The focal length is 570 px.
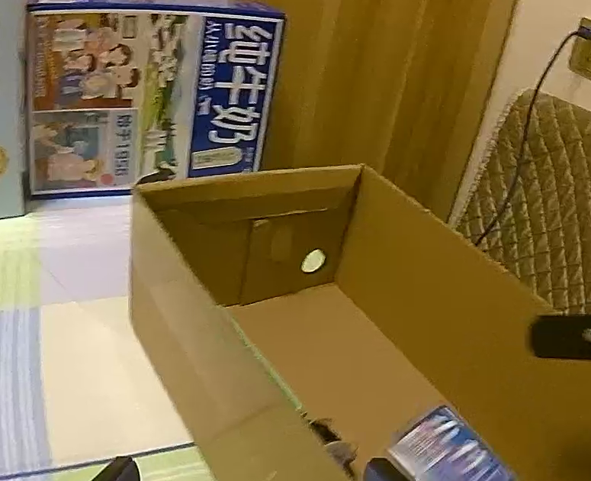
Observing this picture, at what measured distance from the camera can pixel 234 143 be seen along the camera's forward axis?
26.22 inches

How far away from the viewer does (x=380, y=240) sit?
0.501 metres

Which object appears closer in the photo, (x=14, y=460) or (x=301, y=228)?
(x=14, y=460)

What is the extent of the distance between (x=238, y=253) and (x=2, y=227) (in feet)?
0.883

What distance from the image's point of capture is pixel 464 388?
1.426 feet

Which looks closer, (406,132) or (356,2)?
(356,2)

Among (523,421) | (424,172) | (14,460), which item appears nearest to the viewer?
(14,460)

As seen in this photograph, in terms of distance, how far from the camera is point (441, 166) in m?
1.003

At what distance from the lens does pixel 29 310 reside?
44.8cm

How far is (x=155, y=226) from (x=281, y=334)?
0.175 metres

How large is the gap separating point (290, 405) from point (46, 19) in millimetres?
474

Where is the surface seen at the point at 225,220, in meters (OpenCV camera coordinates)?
(-0.055, -0.016, 0.448)

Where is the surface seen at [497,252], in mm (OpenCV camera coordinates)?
(326, 12, 883)

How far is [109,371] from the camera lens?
0.409 metres

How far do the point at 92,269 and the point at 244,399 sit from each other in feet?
0.953

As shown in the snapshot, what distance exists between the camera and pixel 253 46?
61.2 cm

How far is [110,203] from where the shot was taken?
0.627 m

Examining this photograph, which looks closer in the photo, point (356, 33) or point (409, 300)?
point (409, 300)

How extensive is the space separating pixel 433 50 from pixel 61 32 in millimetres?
568

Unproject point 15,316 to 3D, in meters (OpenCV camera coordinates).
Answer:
(-0.236, 0.058, 0.439)

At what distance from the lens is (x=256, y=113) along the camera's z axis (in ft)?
2.150

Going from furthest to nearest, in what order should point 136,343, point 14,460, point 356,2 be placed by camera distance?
point 356,2, point 136,343, point 14,460

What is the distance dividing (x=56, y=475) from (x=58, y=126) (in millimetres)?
388
